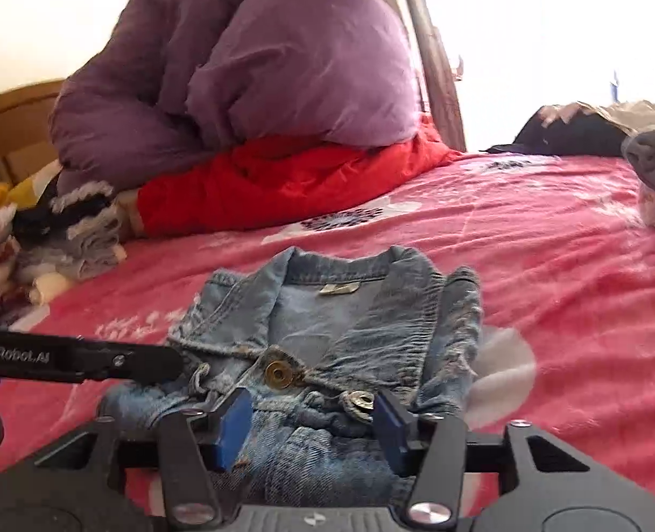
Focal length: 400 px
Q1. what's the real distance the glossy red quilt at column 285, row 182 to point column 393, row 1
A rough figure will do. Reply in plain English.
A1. Estimated: 1.71 meters.

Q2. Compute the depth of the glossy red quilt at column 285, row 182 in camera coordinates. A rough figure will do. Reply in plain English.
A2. Around 0.63 meters.

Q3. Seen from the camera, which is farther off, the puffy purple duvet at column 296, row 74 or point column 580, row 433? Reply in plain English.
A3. I'd go with the puffy purple duvet at column 296, row 74.

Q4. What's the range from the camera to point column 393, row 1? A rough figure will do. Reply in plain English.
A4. It's roughly 1.73 meters from the lens.

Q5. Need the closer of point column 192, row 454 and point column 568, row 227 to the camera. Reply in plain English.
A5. That's point column 192, row 454.

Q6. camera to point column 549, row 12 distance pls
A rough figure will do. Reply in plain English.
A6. Around 2.29 meters.

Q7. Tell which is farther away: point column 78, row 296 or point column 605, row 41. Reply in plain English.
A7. Point column 605, row 41 is deeper.

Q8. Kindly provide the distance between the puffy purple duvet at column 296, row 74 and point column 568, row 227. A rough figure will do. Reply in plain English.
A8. They're about 0.44 meters apart.

